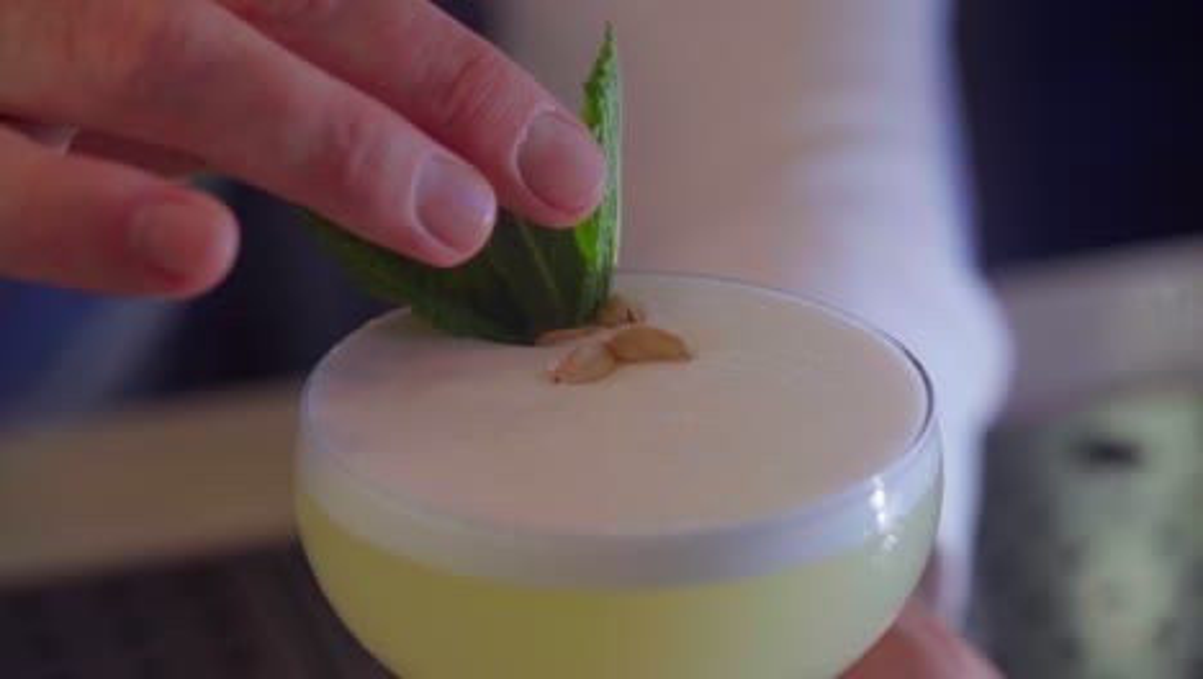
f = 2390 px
- Kindly provide the distance between the mint sprig @ (512, 255) and the spot at (541, 577). Measure in meters. Tell me briefly.
- 0.065 m
- Can you measure the toasted seed garnish @ (646, 345) to the spot at (669, 312)? Measure in meters. Tell me briefly.
- Approximately 0.021 m.
- What's the depth to the mint sprig @ (512, 255)? Measure in meters. Tell me briefly.
- It's 0.359 m away.
- I want to know how far the toasted seed garnish @ (646, 345) is from the camera. Measure in meters. Tell me briefly.
- The depth is 0.351 m.
- Report the depth value at the white foam top @ (625, 441). Measure in meters. Tell me briefly.
- The depth is 0.325 m.
